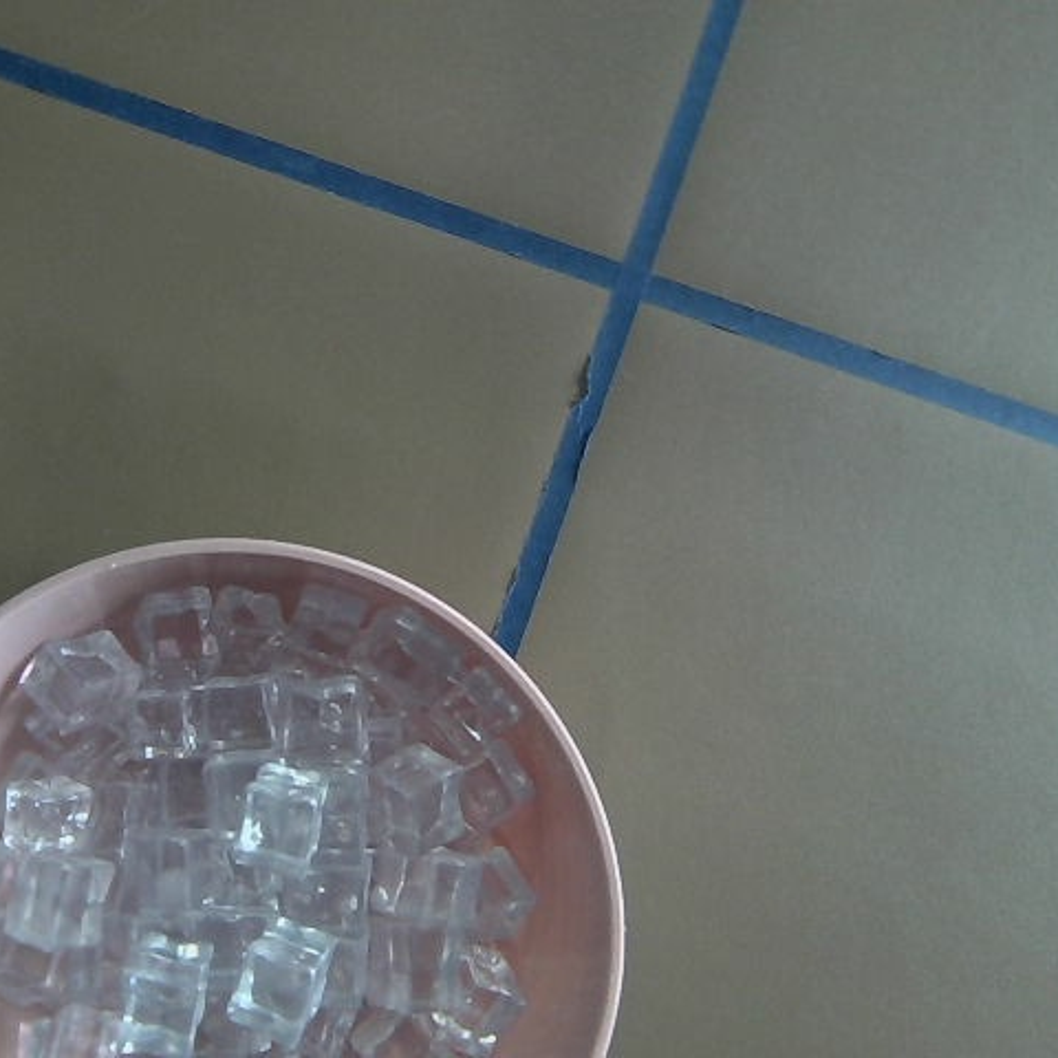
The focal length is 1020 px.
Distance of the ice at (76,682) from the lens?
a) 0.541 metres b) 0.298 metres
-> b
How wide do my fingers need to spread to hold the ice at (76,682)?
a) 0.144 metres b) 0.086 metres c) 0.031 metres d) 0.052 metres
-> c
